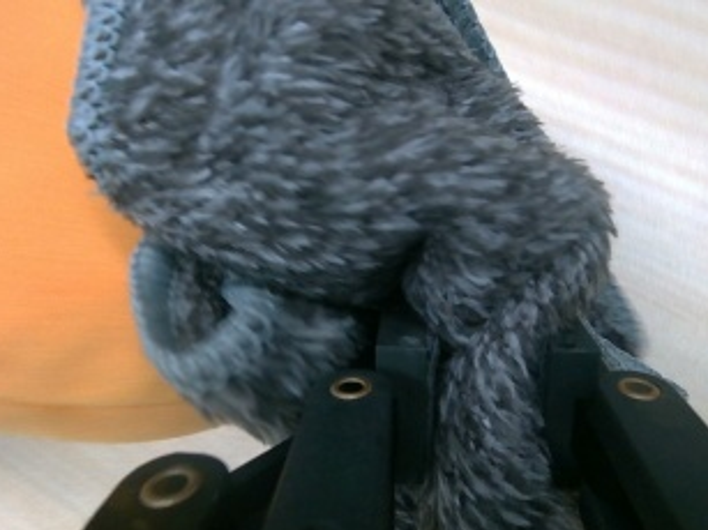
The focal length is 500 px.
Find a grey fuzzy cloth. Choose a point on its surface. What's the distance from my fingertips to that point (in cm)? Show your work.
Where the fingertips would meet: at (463, 305), depth: about 11.2 cm
Grey fuzzy cloth: at (321, 153), depth: about 7.4 cm
Forward = object depth - fingertip depth = 7.4 - 11.2 = -3.8 cm
Right of the fingertips: about -2.4 cm
Down from the fingertips: about -2.5 cm
Total distance = sqrt(forward^2 + right^2 + down^2) = sqrt((-3.8)^2 + (-2.4)^2 + (-2.5)^2) = 5.1 cm
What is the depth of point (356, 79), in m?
0.077
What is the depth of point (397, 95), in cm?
8.0
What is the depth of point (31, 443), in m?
0.148
